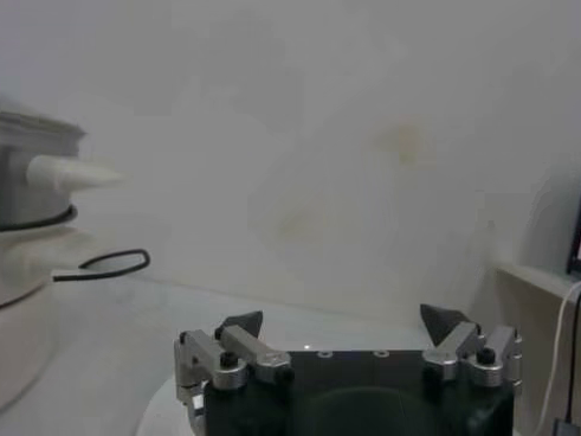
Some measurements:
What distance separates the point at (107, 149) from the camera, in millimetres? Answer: 651 mm
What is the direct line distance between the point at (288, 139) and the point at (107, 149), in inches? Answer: 11.4 in
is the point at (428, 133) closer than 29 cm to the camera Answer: No
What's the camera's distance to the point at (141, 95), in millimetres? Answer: 646 mm
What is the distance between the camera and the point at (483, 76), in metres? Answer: 0.676 m
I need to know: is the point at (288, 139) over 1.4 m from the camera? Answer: No
